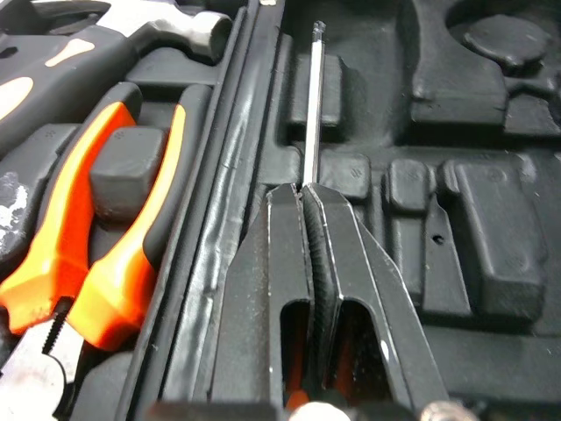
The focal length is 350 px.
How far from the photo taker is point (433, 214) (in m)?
0.110

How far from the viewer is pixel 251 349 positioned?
0.053 metres

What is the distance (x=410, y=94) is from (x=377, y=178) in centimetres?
3.5

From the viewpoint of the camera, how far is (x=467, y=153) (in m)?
0.126

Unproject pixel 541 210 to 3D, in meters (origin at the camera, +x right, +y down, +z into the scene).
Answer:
(0.085, 0.001, 0.110)

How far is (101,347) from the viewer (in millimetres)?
88

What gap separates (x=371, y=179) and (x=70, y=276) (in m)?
0.096

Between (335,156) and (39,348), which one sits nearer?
(39,348)

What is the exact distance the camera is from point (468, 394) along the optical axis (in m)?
0.086

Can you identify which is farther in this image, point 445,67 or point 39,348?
point 445,67

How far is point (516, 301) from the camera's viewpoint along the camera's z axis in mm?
88

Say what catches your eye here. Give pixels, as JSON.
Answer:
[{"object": "thin steel-shaft screwdriver", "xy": [313, 105]}]

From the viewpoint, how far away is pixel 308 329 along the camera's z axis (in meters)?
0.062

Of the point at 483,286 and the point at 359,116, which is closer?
the point at 483,286

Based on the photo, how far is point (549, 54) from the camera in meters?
0.140

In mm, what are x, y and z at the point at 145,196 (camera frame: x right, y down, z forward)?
(-42, -4, 106)

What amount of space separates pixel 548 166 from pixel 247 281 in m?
0.119

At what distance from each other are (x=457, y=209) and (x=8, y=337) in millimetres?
134
